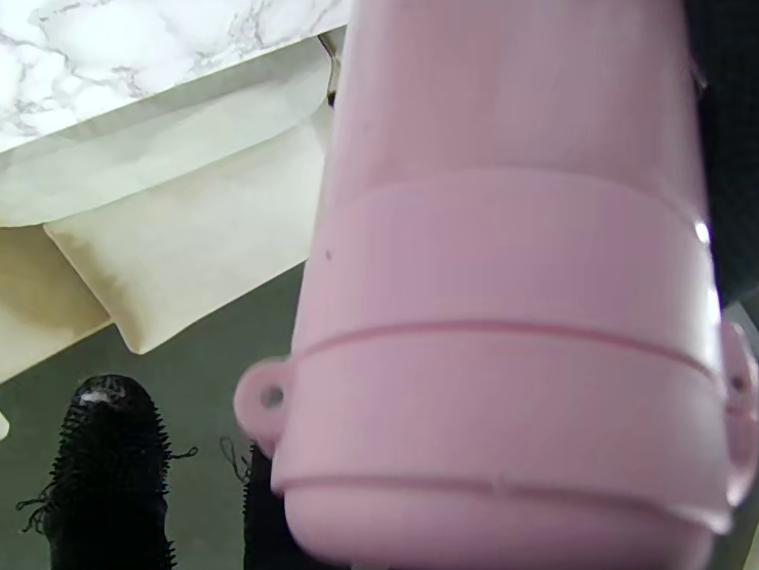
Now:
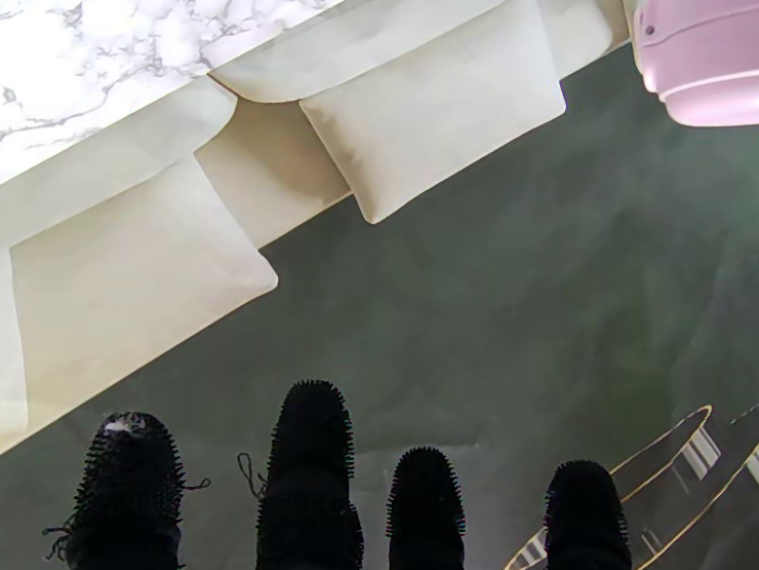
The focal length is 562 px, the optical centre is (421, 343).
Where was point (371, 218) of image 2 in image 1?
[138, 348]
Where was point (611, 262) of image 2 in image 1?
hidden
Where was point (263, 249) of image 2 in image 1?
out of view
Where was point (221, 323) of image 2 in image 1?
out of view
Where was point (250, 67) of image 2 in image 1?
out of view
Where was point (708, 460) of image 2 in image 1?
out of view
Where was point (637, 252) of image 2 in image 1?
hidden
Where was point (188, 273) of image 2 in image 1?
out of view
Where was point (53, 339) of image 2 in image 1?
out of view
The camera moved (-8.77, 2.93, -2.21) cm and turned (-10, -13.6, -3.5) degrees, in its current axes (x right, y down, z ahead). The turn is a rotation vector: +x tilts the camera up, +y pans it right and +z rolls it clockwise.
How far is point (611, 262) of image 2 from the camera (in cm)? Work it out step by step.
Match in image 1: hidden, so can't triangulate
Depth ≈ 76.7 cm
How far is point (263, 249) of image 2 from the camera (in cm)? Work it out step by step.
Match in image 1: out of view, so can't triangulate
Depth ≈ 57.7 cm
